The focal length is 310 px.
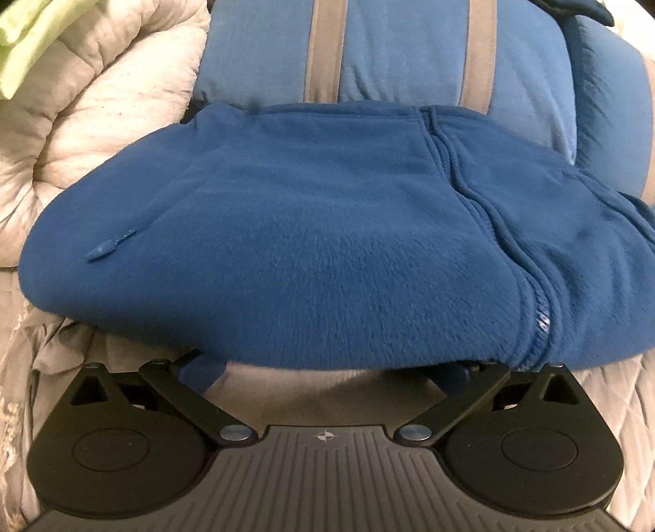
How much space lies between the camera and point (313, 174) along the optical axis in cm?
18.7

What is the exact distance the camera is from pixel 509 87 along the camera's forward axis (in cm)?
29.8

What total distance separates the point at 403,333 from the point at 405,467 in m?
0.054

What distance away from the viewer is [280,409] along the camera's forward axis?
11.8cm

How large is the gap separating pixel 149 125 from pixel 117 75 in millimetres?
74

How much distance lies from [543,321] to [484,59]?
15.02 inches

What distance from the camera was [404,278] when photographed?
0.106m

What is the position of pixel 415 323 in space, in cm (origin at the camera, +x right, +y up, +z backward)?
(3.0, -1.6, -9.9)

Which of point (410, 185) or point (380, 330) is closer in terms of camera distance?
point (380, 330)

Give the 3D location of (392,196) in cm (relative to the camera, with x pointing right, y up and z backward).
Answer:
(3.7, 4.4, -16.5)

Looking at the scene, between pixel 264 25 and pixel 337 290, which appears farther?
pixel 264 25

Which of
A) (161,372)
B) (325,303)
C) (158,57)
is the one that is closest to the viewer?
(161,372)

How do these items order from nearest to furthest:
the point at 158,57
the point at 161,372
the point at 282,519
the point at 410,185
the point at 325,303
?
the point at 282,519, the point at 161,372, the point at 325,303, the point at 410,185, the point at 158,57

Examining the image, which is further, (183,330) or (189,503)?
(183,330)

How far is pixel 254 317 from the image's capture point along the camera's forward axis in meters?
0.104

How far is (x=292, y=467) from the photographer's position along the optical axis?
0.168 feet

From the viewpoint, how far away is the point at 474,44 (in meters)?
0.281

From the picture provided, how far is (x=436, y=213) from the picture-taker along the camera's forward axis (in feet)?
0.491

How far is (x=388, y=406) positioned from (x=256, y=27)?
1.413 ft

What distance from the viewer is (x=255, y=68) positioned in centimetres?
32.0

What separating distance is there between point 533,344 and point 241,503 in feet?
0.362

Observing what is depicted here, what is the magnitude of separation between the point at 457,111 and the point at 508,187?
0.148 meters

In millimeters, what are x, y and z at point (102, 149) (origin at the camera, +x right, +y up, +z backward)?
(-217, 123, -221)
